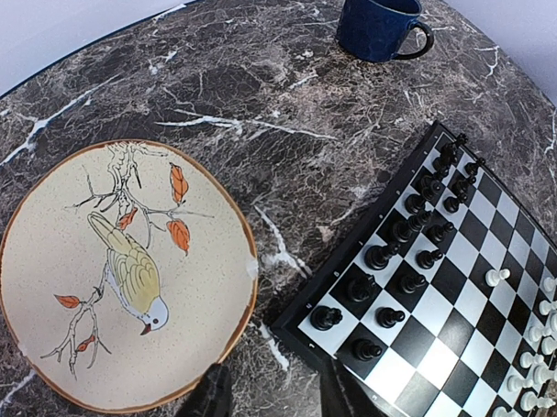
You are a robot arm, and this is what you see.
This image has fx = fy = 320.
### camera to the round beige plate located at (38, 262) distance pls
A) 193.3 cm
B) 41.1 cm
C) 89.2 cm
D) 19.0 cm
D

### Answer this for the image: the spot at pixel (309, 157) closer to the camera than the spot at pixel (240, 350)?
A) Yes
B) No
B

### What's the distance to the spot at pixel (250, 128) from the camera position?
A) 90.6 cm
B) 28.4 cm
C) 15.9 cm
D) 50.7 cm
B

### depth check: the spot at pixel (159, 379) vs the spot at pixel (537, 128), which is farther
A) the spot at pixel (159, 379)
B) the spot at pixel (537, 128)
B

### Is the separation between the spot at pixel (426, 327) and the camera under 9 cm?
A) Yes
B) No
B

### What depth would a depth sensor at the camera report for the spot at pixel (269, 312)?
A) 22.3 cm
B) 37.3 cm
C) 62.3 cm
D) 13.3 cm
A

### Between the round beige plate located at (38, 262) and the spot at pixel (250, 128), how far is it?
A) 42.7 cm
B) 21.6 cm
B

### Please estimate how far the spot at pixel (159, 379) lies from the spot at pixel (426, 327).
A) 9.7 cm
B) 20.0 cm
B

